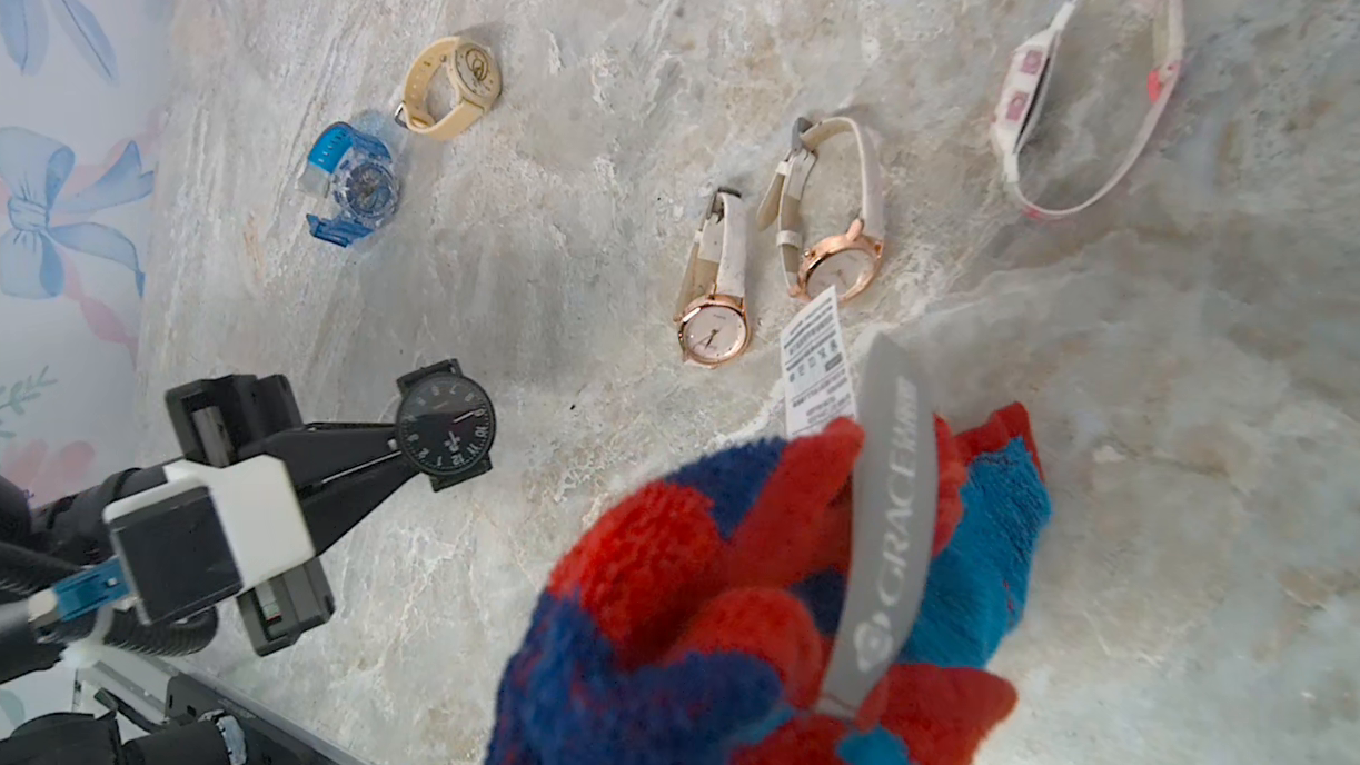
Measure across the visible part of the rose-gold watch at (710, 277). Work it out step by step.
Physical size ~ 6.4 cm
Endpoints: (708, 207), (714, 366)
Size in the image = sqrt((714 - 708)**2 + (366 - 207)**2) = 159 px
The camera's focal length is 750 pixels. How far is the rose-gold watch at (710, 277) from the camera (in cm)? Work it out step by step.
Distance = focal length * physical size / size in the image = 750 * 6.4 / 159 = 30.2 cm
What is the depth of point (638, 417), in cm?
34.9
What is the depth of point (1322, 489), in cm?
20.7
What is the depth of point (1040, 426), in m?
0.250
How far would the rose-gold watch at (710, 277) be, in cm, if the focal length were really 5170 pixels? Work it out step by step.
Distance = focal length * physical size / size in the image = 5170 * 6.4 / 159 = 208.1 cm
